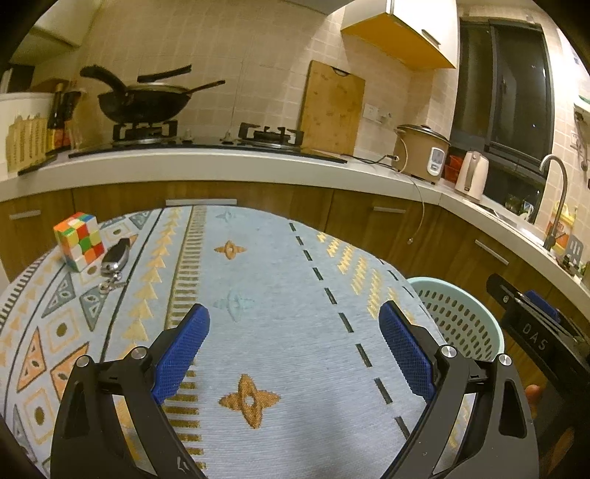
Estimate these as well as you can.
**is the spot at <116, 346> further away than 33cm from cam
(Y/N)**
N

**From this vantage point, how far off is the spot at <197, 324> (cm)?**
9.8cm

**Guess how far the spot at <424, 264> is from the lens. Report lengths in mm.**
767mm

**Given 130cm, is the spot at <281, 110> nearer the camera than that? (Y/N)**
Y

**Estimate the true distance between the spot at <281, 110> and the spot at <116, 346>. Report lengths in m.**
1.027m

